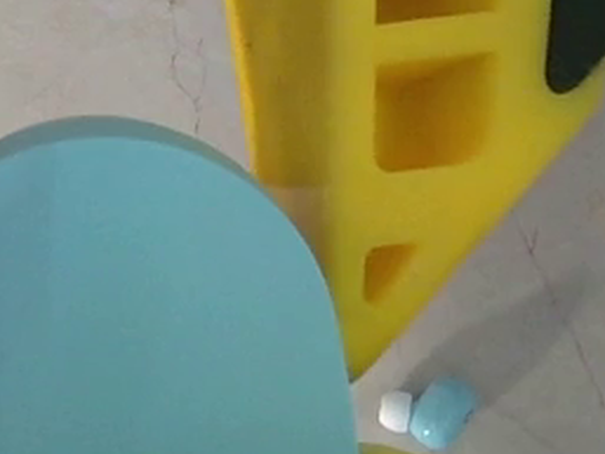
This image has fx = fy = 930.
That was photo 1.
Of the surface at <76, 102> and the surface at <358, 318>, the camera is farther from the surface at <76, 102>.
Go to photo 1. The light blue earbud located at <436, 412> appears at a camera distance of 29 centimetres.
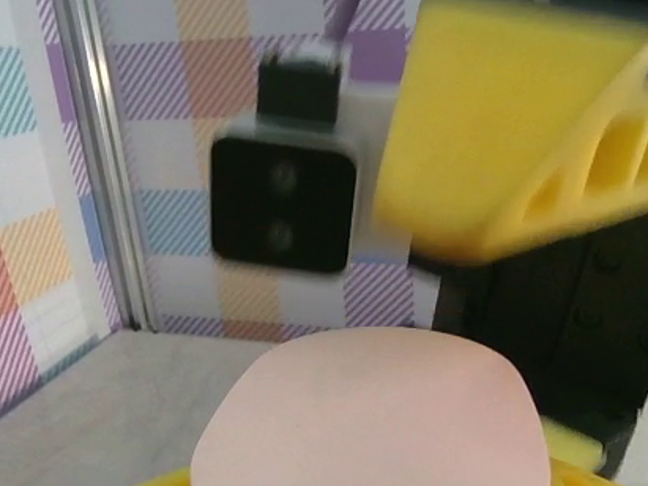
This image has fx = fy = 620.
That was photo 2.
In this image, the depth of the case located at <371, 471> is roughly 6 centimetres.
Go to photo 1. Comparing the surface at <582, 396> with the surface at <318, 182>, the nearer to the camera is the surface at <318, 182>.
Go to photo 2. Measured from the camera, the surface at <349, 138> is 17 centimetres away.
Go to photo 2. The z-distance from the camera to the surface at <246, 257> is 18 centimetres.
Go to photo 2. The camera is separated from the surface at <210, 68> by 73 centimetres.
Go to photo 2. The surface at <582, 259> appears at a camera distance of 14 centimetres.
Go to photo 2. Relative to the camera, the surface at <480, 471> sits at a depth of 6 centimetres.
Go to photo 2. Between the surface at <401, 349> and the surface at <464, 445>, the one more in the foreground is the surface at <464, 445>.
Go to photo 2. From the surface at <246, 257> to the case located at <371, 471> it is 12 centimetres.
